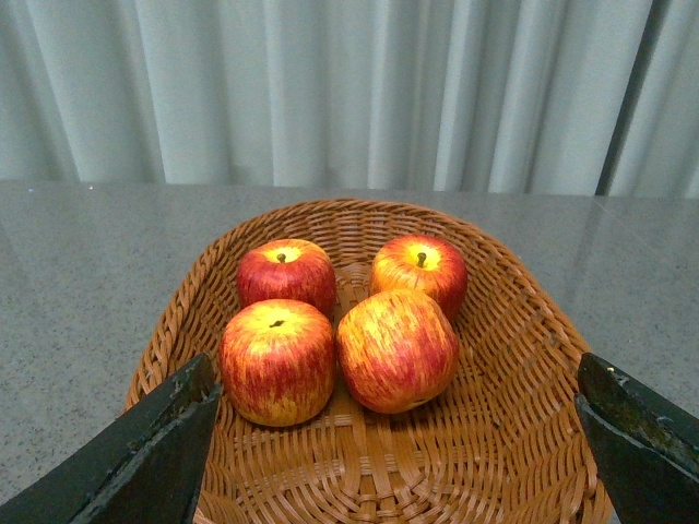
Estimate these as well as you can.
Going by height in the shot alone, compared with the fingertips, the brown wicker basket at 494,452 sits lower.
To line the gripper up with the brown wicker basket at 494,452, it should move 7.2 cm to the right and 14.0 cm down.
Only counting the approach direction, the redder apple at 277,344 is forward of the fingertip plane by 10.1 cm.
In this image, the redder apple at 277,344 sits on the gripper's left.
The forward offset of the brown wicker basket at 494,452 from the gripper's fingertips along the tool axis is 8.0 cm.
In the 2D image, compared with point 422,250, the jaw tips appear lower.
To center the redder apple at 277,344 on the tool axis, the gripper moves 4.6 cm to the left and 8.0 cm down.
